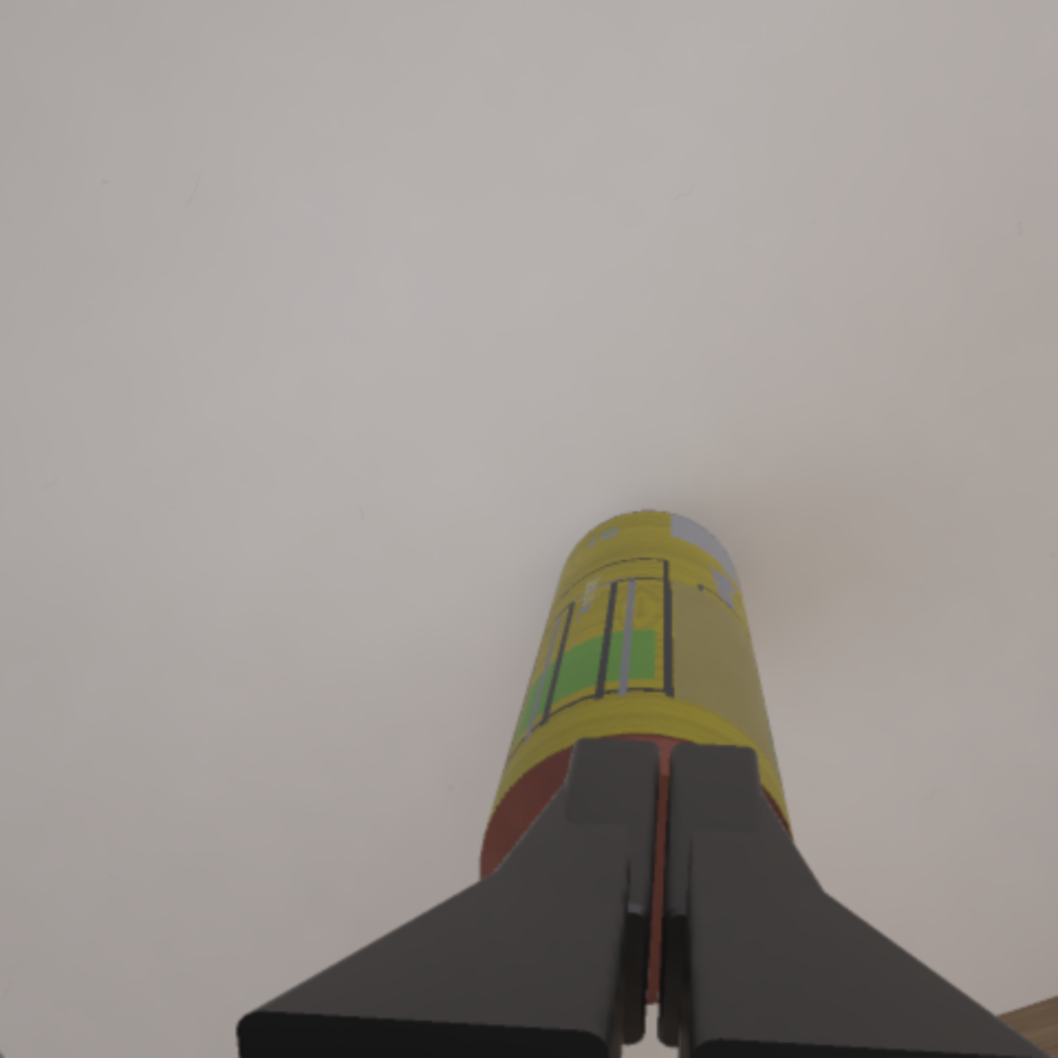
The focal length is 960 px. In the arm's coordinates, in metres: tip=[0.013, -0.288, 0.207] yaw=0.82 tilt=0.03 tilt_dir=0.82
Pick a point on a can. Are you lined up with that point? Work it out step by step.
Can: pixel (635, 675)
Where the gripper would land: (663, 473)
Error right in the image ≈ -0.005 m
Error up in the image ≈ -0.010 m
Image right, in the arm's axes = (cos(yaw), sin(yaw)) = (cos(0.82), sin(0.82)) = (0.682, 0.731)
Image up, in the arm's axes = (-sin(yaw), cos(yaw)) = (-0.731, 0.682)
Move = error right × image right + error up × image up = -0.005 × (0.682, 0.731) + (-0.010) × (-0.731, 0.682) = (0.004, -0.010) m
New position = tip + move = (0.013, -0.288) + (0.004, -0.010) = (0.017, -0.298) m
Distance to move = √(0.004² + (-0.010)²) = 0.011 m
Lined up (within 0.02 m)? 0.011 < 0.02, so yes
